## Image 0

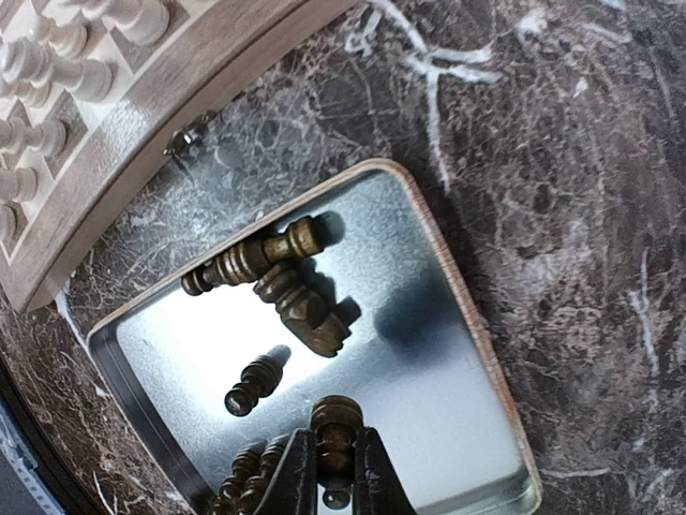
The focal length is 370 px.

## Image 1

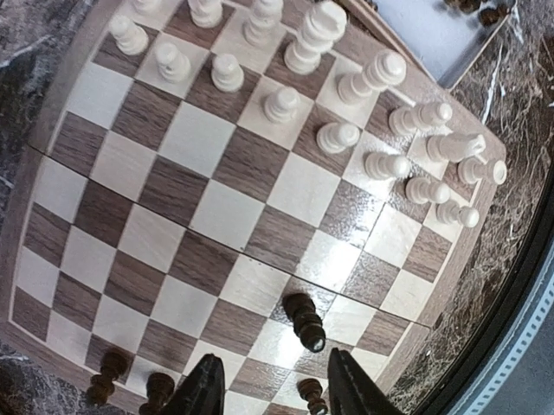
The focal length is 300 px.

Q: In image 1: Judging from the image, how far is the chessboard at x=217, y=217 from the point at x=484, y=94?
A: About 0.225m.
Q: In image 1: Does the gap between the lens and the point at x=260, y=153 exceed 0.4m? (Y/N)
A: N
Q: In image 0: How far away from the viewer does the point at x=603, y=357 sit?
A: The point at x=603, y=357 sits about 0.121m away.
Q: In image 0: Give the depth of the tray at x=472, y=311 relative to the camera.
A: Looks like 0.117m.
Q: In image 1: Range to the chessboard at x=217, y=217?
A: Approximately 0.149m.
